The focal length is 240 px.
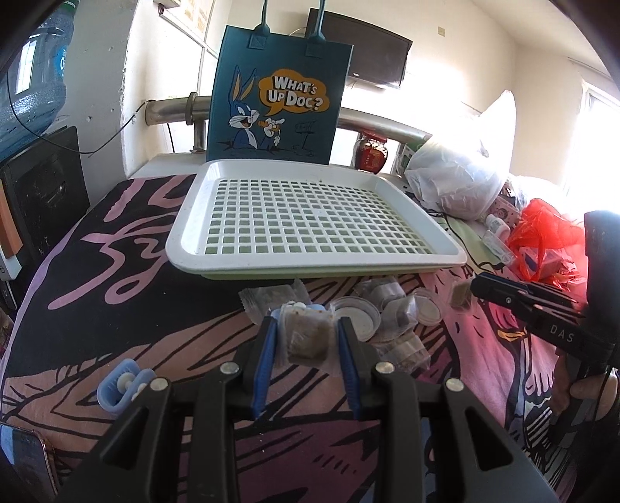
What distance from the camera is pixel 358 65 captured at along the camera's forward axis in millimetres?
1132

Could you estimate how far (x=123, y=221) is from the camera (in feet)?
0.748

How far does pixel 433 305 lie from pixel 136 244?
1.034 ft

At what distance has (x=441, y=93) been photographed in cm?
131.9

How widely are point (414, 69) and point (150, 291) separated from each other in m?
1.992

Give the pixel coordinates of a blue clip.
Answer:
(123,386)

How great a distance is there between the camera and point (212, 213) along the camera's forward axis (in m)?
0.255

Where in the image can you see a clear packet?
(307,339)

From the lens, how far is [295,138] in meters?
0.437

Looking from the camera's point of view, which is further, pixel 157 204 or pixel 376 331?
pixel 157 204

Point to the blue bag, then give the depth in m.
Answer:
(277, 105), 0.391 m

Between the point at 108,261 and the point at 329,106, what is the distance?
0.452 meters

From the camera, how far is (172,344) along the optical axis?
139 millimetres

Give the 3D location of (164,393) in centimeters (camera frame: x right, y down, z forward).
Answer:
(-4.7, 4.3, 5.9)

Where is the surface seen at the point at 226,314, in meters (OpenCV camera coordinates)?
(-0.061, 0.040, 0.170)

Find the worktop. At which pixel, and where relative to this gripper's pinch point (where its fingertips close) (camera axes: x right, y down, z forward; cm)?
(117, 294), offset (-15.9, -0.7, 2.1)

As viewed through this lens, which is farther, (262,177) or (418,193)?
(418,193)

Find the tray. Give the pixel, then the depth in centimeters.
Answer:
(310,216), 28.6 centimeters

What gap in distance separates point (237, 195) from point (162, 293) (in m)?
0.174

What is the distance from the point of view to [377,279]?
212 mm

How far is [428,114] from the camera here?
1.435 m

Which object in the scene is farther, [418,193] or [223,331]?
[418,193]
